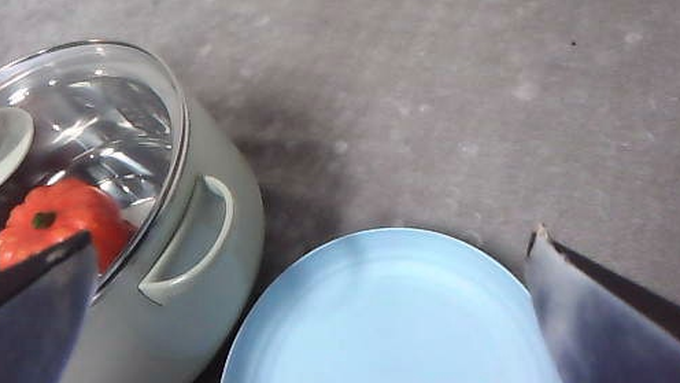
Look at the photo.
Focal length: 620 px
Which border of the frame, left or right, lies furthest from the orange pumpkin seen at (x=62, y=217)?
right
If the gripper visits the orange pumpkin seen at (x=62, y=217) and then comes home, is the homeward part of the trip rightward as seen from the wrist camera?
yes
